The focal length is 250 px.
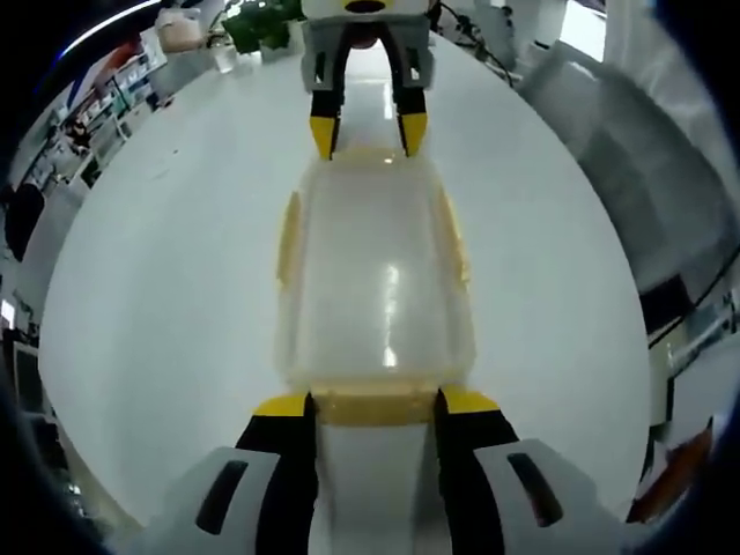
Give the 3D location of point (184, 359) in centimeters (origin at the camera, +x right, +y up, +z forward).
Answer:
(-13.7, -5.8, 12.9)

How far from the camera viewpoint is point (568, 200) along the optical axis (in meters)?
0.185

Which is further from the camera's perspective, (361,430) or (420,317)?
(420,317)

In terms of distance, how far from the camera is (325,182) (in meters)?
0.188

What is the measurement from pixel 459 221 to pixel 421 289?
0.210 ft

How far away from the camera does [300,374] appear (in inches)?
4.87

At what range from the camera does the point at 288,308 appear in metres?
0.143

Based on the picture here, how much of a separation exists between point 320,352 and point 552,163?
1.002 feet

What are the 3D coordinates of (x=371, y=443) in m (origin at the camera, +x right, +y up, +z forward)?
(-0.002, -0.089, 0.110)

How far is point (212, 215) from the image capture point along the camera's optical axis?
0.182 meters

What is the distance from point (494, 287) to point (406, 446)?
4.38 inches

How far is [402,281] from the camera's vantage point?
14.7 centimetres

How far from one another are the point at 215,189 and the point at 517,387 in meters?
0.303

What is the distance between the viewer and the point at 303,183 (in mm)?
189

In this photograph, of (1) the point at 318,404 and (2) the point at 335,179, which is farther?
(2) the point at 335,179

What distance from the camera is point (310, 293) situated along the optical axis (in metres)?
0.145

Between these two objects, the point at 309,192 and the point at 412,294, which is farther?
the point at 309,192
